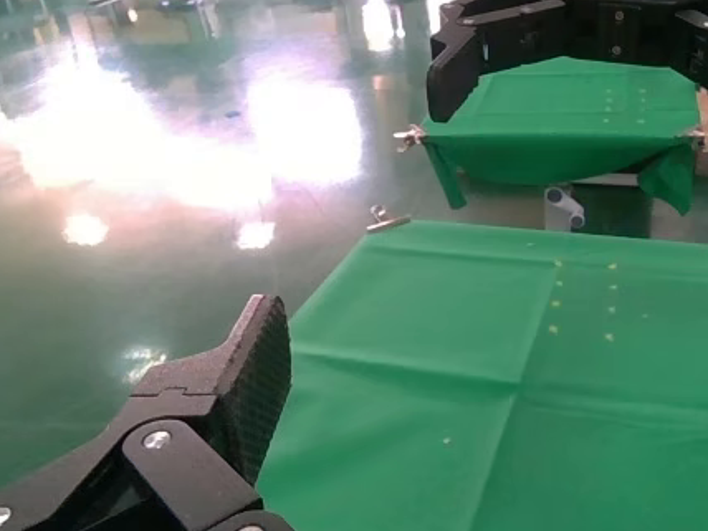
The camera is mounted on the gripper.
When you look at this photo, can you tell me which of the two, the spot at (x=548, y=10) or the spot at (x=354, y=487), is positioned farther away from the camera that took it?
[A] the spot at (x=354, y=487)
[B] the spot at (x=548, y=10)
[A]

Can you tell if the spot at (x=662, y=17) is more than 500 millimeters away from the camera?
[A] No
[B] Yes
[A]

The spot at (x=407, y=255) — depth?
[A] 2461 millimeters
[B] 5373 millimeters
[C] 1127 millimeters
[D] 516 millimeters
[C]

